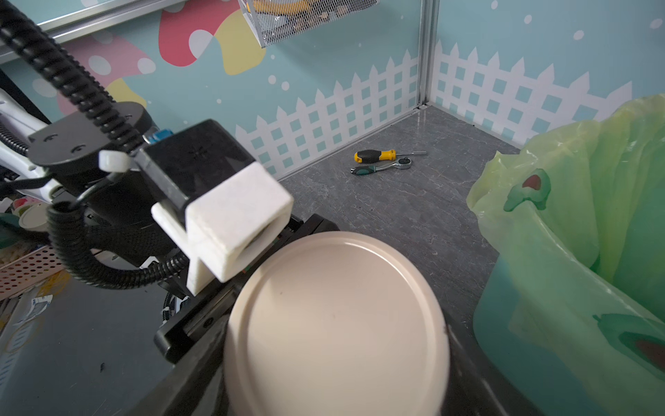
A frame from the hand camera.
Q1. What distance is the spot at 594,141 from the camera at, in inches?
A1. 7.5 inches

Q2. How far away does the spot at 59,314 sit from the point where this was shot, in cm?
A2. 52.8 centimetres

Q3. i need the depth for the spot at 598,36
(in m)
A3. 0.401 metres

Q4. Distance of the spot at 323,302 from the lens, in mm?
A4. 99 millimetres

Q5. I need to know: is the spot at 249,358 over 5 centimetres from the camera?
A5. Yes

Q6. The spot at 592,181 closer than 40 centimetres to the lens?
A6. Yes

